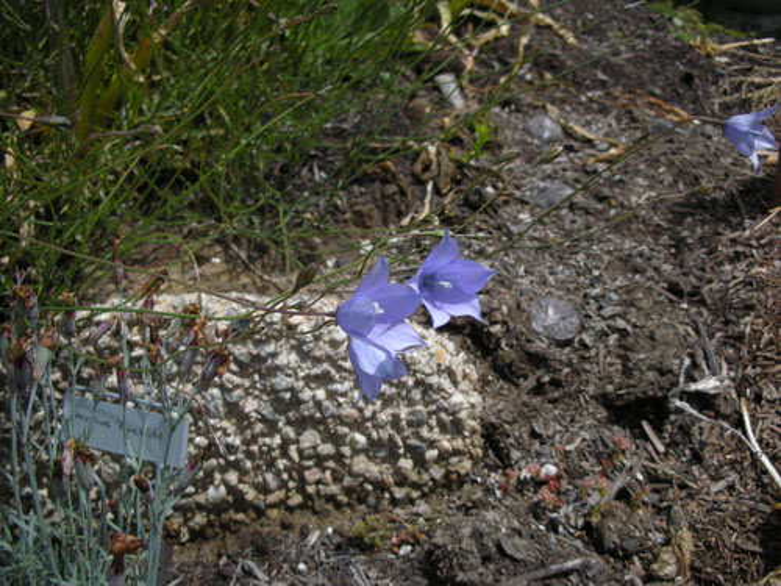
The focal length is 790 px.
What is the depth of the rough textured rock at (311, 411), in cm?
50.0
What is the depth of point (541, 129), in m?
0.690
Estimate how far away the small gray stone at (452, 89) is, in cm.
71.2
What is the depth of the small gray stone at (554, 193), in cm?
63.7
